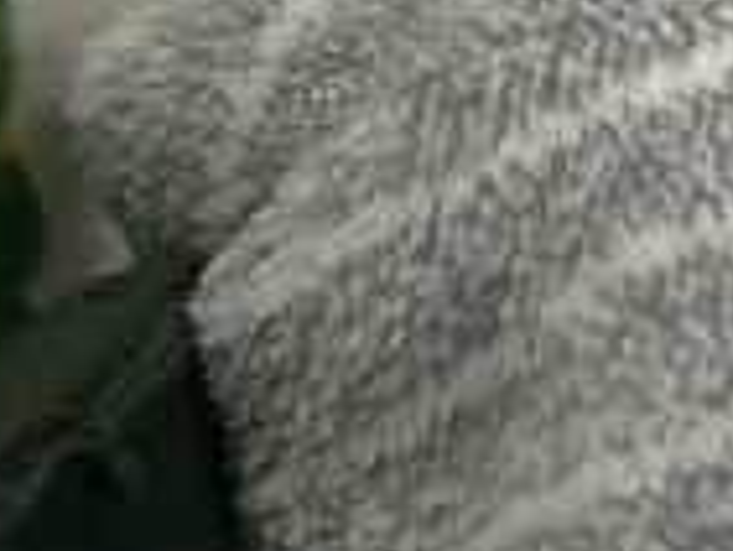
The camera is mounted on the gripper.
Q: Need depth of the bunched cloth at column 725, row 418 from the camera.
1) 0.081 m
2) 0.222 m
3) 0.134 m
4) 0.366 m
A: 1)
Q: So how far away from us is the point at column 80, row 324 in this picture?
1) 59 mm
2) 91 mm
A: 2)
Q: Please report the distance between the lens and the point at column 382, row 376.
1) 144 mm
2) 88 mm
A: 2)
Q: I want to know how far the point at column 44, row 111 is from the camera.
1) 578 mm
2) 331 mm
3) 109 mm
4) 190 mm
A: 3)
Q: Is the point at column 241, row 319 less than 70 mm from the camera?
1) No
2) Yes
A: 1)
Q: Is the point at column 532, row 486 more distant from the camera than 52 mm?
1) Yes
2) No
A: 1)
